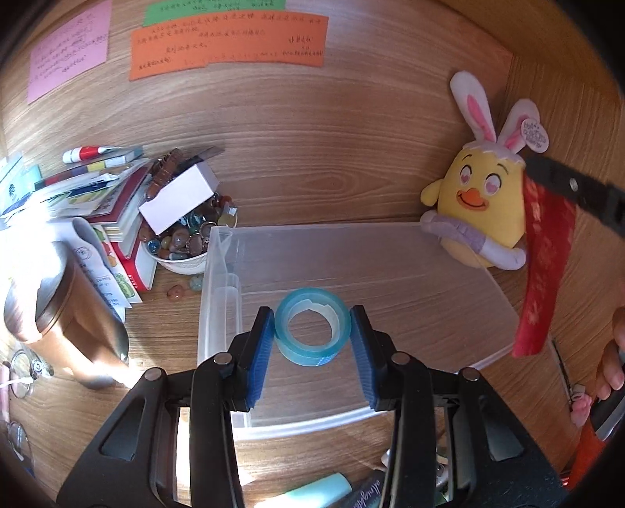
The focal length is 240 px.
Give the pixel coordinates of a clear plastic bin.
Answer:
(449,301)

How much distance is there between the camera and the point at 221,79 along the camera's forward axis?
186 mm

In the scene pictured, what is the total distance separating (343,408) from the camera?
16.7 cm

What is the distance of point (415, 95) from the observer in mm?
242

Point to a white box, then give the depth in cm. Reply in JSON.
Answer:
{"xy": [180, 201], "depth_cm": 19.1}

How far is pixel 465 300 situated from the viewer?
0.261 metres

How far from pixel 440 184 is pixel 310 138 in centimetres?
21.8

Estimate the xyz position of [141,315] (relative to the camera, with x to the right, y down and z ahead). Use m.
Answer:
(-0.182, 0.066, 0.200)

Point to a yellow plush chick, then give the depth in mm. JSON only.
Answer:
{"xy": [479, 207], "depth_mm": 243}

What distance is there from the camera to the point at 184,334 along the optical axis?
0.198 metres

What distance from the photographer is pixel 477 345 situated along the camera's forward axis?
0.214 m

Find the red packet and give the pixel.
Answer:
(543,273)

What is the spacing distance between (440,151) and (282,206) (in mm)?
256

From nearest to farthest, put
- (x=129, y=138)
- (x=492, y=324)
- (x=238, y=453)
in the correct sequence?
(x=238, y=453) < (x=129, y=138) < (x=492, y=324)

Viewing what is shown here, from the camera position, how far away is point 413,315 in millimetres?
241

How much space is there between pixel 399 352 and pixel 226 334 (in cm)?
15.0

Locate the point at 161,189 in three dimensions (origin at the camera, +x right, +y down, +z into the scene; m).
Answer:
(-0.135, -0.057, 0.178)

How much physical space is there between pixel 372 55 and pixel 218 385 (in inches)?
12.35

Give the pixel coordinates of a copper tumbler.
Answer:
(59,312)

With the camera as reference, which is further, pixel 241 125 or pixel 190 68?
pixel 241 125

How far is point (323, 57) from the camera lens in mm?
193

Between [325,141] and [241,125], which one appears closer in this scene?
[241,125]

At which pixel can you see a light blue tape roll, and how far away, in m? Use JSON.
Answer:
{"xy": [311, 332], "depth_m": 0.217}
